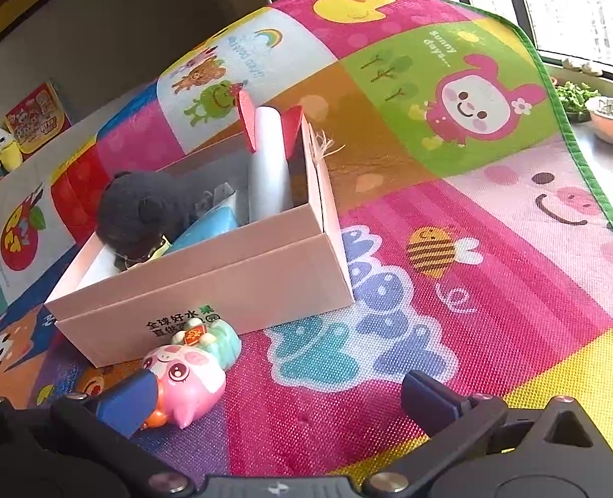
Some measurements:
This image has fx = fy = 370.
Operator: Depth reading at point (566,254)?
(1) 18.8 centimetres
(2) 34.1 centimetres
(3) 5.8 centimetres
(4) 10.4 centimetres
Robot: (1)
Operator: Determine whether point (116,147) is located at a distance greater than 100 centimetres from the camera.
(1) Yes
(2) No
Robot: (2)
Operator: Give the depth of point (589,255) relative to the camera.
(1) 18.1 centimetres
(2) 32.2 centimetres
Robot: (1)
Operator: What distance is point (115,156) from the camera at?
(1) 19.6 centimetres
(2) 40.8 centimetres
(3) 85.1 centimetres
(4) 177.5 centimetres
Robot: (2)
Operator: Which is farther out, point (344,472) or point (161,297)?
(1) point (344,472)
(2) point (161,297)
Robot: (2)
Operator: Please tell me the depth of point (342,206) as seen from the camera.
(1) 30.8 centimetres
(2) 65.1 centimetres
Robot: (1)
